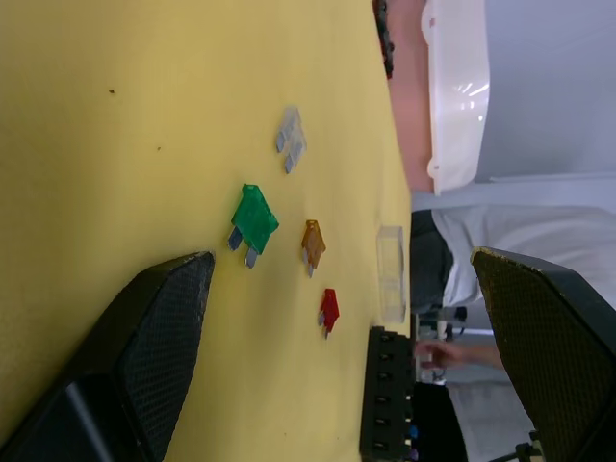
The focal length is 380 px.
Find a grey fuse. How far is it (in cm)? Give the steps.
Location: (291, 138)
Opposite edges: (291, 106), (291, 171)
Size in the image = 171 − 106 = 65 px
Actual size ≈ 2.6 cm
Distance from the camera = focal length × actual size / size in the image = 380 × 2.6 / 65 = 15.2 cm
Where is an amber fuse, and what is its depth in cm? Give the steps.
Location: (312, 243)
Opposite edges: (313, 219), (313, 269)
Size in the image = 269 − 219 = 50 px
Actual size ≈ 2.3 cm
Distance from the camera = focal length × actual size / size in the image = 380 × 2.3 / 50 = 17.5 cm
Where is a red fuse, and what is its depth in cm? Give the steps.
Location: (329, 308)
Opposite edges: (329, 288), (329, 333)
Size in the image = 333 − 288 = 45 px
Actual size ≈ 2.2 cm
Distance from the camera = focal length × actual size / size in the image = 380 × 2.2 / 45 = 18.6 cm
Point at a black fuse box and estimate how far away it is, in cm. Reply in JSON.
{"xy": [387, 397], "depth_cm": 26.3}
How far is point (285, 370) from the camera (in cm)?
13.7
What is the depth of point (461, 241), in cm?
109.8
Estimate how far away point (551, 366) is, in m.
0.067
